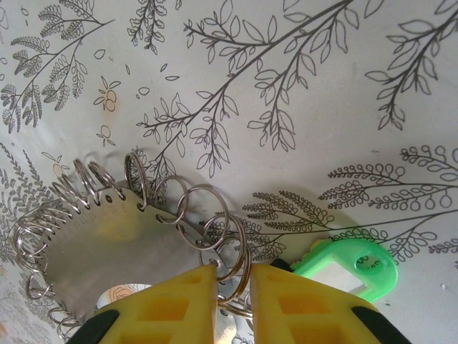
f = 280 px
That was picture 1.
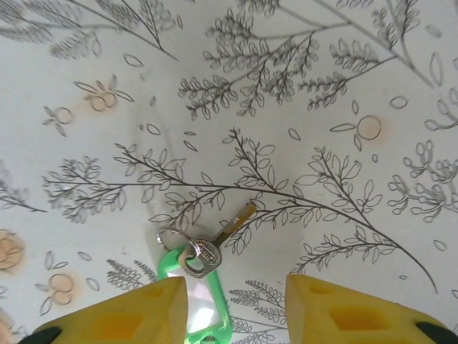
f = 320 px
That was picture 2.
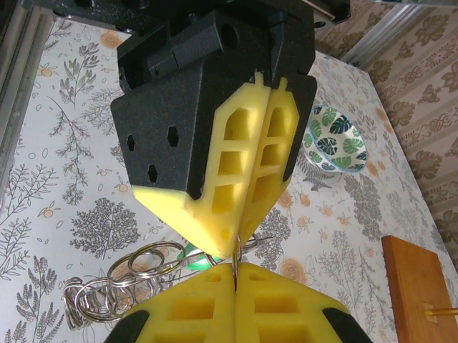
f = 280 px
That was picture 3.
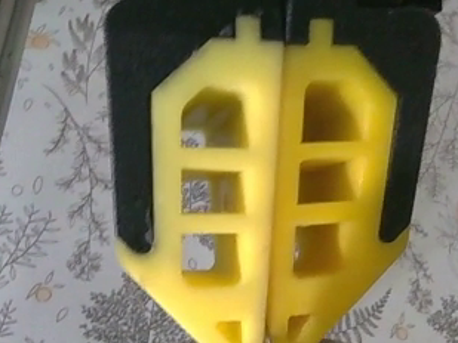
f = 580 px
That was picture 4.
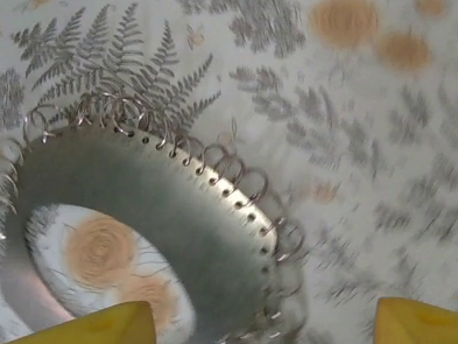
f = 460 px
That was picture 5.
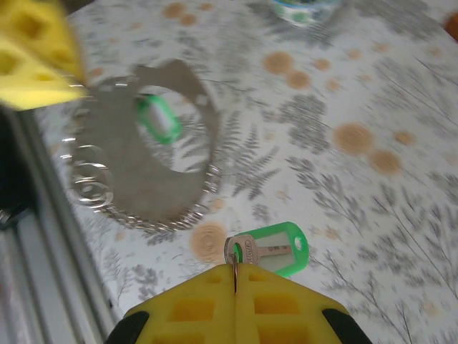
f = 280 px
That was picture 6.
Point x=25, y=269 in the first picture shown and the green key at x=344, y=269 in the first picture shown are 0.257m apart.
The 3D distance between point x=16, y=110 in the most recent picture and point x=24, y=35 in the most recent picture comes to 0.384m.
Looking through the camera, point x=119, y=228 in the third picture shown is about 0.280m away.
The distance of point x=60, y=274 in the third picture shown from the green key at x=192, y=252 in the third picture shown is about 0.119m.
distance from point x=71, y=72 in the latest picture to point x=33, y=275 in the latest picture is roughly 0.283m
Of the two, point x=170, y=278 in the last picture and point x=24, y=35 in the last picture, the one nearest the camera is point x=24, y=35 in the last picture.
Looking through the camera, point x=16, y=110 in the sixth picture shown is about 0.416m away.
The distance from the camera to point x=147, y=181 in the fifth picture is 0.258m.
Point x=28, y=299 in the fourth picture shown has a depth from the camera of 0.291m.
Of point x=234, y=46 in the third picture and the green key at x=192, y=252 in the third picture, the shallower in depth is point x=234, y=46 in the third picture.
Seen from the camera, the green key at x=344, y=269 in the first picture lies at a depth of 0.083m.
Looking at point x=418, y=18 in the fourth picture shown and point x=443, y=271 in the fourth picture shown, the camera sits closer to point x=418, y=18 in the fourth picture shown.
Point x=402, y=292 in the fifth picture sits 0.214m from the camera.
